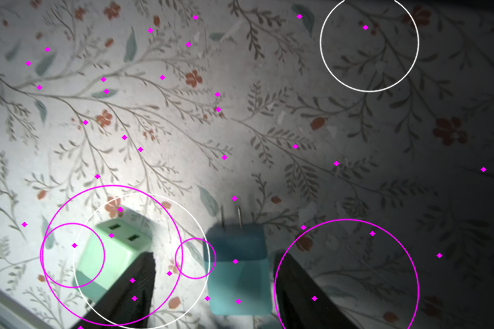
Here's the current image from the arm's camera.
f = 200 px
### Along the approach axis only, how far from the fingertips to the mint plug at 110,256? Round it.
0.03 m

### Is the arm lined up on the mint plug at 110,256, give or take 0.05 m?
no

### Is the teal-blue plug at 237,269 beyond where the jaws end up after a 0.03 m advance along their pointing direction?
no

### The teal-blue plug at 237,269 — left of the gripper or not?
no

